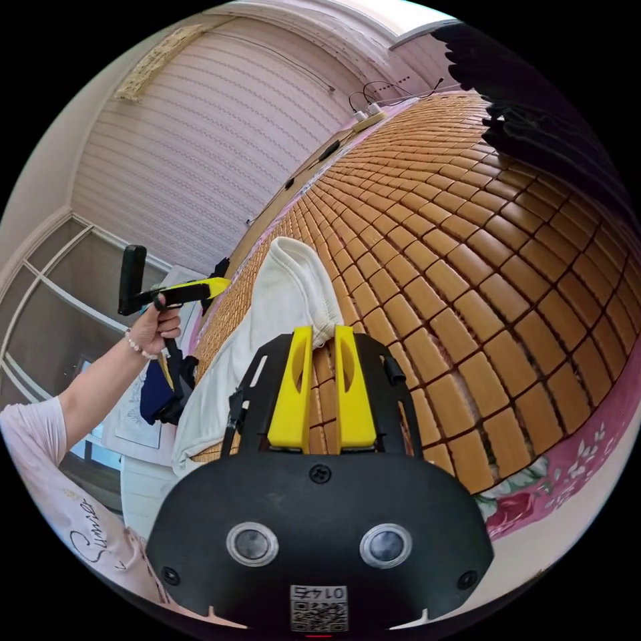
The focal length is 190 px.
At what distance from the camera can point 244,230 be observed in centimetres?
150.8

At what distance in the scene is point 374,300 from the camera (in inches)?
6.33

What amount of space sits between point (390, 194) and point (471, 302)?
0.626 ft

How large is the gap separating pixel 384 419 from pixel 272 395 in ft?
0.151

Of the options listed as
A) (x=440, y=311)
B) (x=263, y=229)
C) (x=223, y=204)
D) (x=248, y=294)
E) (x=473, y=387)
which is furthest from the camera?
(x=223, y=204)

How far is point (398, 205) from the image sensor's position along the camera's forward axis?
181mm

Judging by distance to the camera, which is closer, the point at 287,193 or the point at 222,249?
the point at 287,193

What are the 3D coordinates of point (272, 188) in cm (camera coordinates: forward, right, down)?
(126.9, -39.9, -114.5)

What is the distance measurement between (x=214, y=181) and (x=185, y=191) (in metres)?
0.283

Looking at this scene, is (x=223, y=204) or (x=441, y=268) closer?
(x=441, y=268)

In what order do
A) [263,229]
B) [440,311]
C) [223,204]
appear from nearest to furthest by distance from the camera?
[440,311] → [263,229] → [223,204]

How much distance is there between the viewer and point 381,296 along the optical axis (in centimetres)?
15.6

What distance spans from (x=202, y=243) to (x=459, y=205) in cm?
200.5

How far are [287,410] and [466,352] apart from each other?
10.4 cm

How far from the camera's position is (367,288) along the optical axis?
17.2cm

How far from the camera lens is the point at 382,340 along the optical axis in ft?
0.458

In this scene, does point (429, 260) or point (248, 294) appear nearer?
point (429, 260)

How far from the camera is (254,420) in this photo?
0.064 m

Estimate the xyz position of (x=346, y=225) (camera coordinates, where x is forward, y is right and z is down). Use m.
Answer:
(0.252, 0.038, -0.151)

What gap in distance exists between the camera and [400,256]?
15.5cm

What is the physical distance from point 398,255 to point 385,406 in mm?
141

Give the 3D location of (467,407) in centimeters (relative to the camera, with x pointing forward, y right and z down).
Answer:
(7.9, 8.2, 4.5)

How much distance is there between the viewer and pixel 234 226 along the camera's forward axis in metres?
1.461
